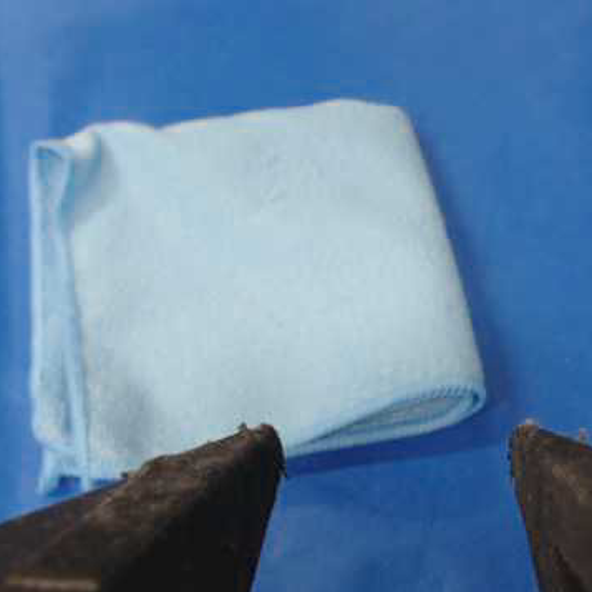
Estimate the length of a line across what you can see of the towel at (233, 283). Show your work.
Real span: about 15.0 cm
Opposite edges: (33, 313), (452, 252)
Span in pixels = sqrt((452 - 33)^2 + (313 - 252)^2) = 423 px
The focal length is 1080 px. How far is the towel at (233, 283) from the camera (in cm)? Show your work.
Distance = focal length * real span / span in pixels = 1080 * 15.0 / 423 = 38.3 cm
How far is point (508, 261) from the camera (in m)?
0.40
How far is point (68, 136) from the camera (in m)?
0.45
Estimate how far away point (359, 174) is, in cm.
41.1
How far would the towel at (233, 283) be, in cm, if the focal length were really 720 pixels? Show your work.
Distance = focal length * real span / span in pixels = 720 * 15.0 / 423 = 25.5 cm
